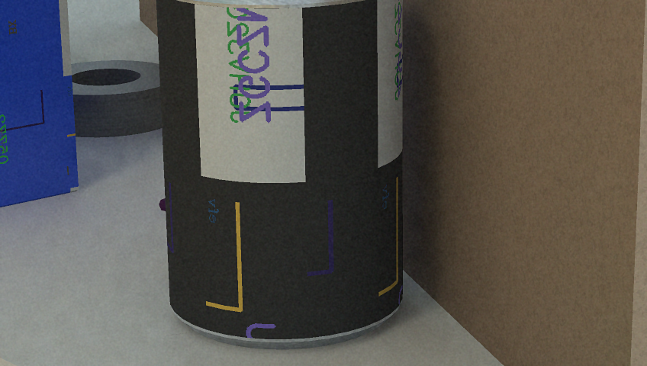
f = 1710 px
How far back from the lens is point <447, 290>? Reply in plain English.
Around 21.2 inches.
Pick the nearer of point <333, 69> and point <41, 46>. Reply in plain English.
Point <333, 69> sits closer.
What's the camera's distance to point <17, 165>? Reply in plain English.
Estimated at 25.6 inches.
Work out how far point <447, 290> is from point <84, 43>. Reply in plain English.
My estimate is 16.9 inches.
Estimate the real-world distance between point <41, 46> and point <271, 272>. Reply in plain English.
Estimated: 7.3 inches.
